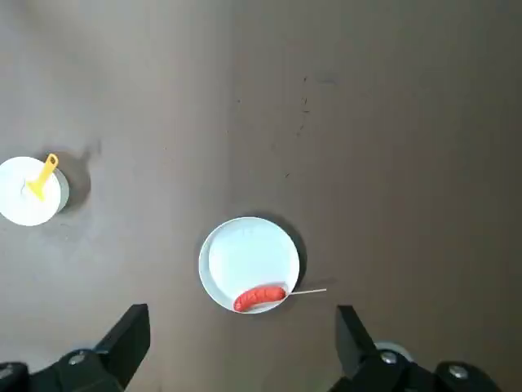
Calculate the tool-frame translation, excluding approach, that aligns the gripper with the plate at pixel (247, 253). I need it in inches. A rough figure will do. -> left 1, then down 4
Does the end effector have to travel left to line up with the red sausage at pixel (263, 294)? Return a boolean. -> False
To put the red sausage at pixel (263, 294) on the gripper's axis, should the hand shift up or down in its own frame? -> down
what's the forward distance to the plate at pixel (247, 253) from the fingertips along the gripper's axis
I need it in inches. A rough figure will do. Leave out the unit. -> 17
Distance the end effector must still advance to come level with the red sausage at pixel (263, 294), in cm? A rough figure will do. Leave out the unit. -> 40
